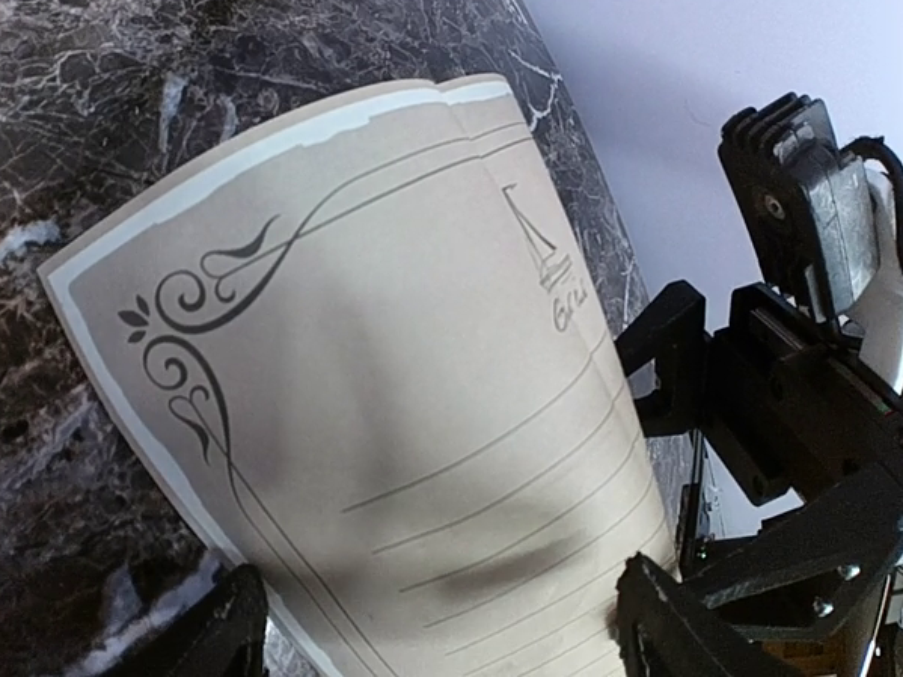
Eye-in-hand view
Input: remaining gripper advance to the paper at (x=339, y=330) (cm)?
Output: 1 centimeter
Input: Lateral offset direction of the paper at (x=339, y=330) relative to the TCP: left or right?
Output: left
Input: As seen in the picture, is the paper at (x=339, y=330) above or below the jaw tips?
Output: above
